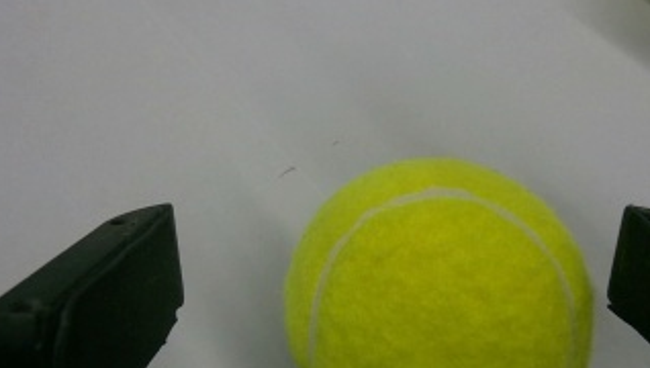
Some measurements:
camera range to the tennis ball at column 440, row 293:
2.8 inches
3D dist the surface at column 52, row 211 to the tennis ball at column 440, row 293:
5.6 inches
point-to-point distance the surface at column 62, row 148–the surface at column 420, row 356:
6.0 inches
distant one of the surface at column 260, row 366, the surface at column 420, row 46:
the surface at column 420, row 46
the surface at column 52, row 211 depth value:
6.2 inches
the surface at column 436, row 125 depth (from camera):
6.1 inches
more distant of the surface at column 62, row 148 / the surface at column 420, row 356:
the surface at column 62, row 148
the surface at column 313, row 17 camera range:
7.1 inches
